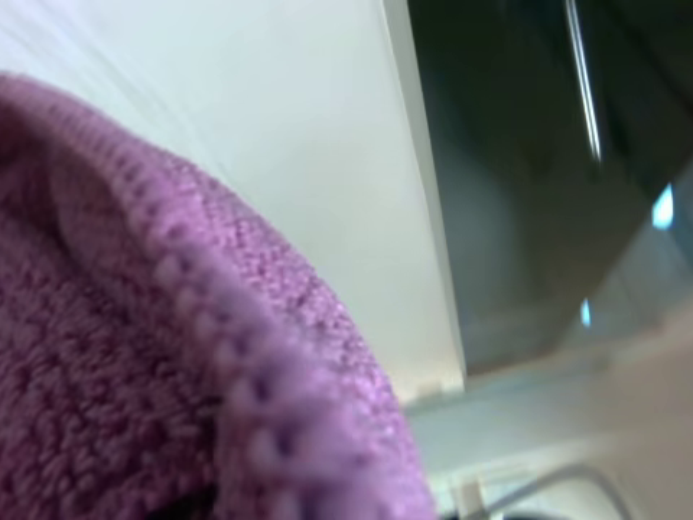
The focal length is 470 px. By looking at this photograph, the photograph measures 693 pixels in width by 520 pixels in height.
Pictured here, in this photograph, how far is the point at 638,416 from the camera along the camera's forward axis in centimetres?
330.4

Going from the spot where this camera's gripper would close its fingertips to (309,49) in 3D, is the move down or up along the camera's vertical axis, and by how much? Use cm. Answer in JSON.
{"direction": "up", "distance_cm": 20.6}

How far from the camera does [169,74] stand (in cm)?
36.2

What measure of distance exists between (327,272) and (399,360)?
832 mm

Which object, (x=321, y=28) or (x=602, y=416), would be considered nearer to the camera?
(x=321, y=28)

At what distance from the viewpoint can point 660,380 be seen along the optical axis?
3261mm

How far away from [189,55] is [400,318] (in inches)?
33.54

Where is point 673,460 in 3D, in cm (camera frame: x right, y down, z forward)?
(212.8, 131.0, 321.1)

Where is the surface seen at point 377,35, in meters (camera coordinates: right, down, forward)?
(0.025, -0.185, 0.389)

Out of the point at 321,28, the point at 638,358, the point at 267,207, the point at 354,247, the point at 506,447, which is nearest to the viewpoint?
the point at 321,28

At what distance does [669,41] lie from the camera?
2221mm

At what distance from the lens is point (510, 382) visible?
11.804 ft

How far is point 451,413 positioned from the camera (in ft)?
12.08

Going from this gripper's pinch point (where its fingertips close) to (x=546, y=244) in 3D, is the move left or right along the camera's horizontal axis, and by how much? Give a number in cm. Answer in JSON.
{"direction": "right", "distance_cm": 108.1}

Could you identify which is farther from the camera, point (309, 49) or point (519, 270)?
point (519, 270)

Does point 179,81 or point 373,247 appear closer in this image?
point 179,81

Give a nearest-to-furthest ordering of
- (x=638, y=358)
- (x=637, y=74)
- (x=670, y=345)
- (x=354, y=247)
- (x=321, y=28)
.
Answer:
1. (x=321, y=28)
2. (x=354, y=247)
3. (x=637, y=74)
4. (x=670, y=345)
5. (x=638, y=358)

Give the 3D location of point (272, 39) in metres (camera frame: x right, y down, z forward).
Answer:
(-0.059, -0.173, 0.364)

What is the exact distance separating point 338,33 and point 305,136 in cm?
11.6

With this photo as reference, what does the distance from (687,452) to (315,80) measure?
150.45 inches

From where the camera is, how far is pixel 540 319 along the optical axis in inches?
100.71

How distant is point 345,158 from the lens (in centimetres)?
52.1

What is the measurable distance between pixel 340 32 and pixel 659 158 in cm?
251.6

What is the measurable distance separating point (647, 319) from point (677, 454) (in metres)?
1.33

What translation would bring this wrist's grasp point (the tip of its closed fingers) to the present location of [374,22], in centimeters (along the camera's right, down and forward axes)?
(3.0, -22.4, 28.2)

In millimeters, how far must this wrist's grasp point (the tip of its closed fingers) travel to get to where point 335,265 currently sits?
661

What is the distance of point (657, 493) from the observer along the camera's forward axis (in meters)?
3.23
